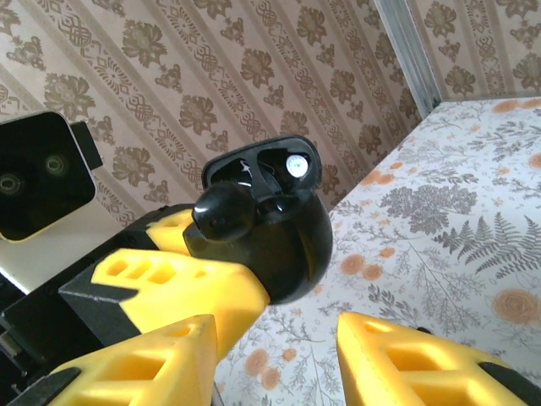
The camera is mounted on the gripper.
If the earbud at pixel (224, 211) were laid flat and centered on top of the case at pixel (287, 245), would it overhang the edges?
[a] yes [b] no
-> b
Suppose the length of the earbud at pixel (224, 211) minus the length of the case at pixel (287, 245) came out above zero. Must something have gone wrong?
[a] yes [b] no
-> a
